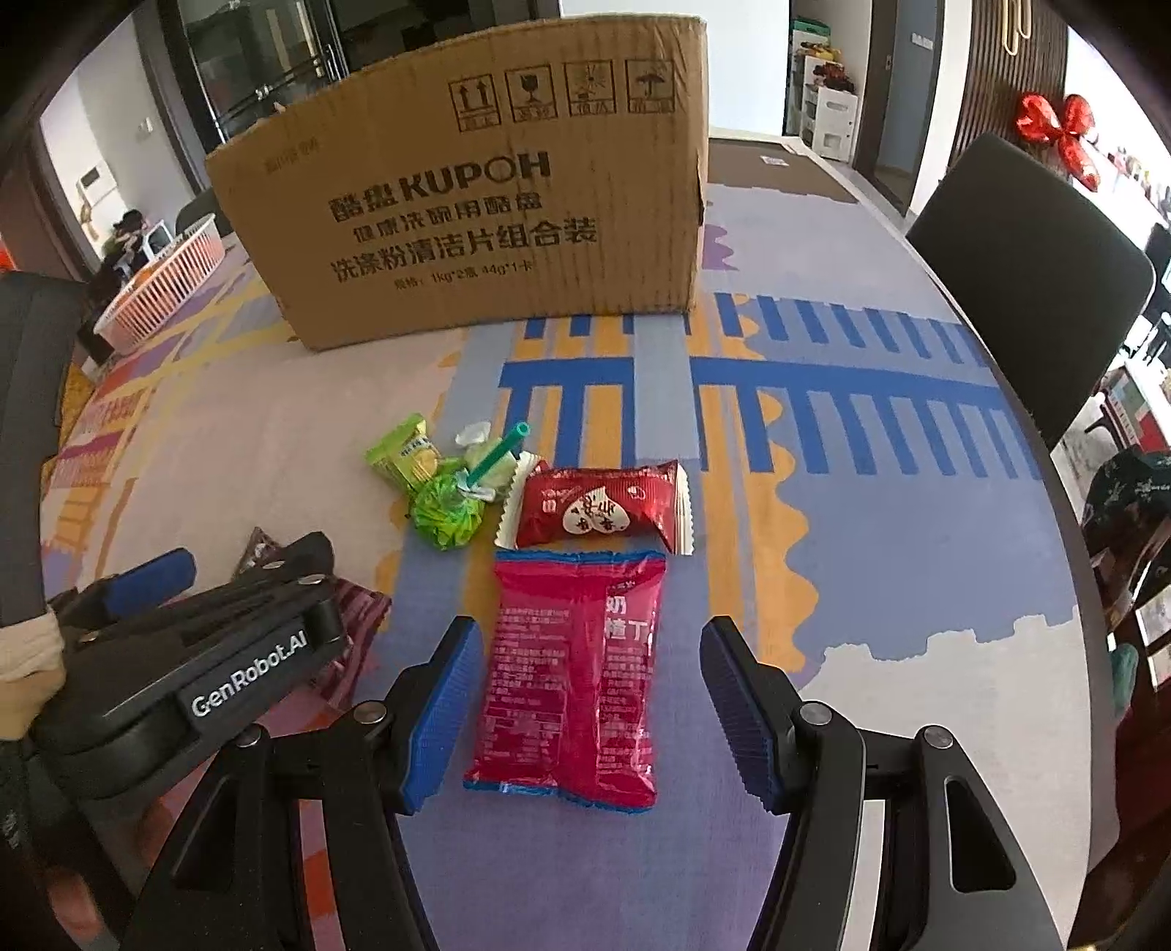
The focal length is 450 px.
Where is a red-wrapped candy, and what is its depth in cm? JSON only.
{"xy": [550, 503], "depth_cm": 14.5}
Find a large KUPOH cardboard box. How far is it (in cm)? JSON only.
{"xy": [526, 170], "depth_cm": 14.1}
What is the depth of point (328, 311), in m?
0.203
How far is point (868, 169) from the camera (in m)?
2.097
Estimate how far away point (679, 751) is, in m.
0.120
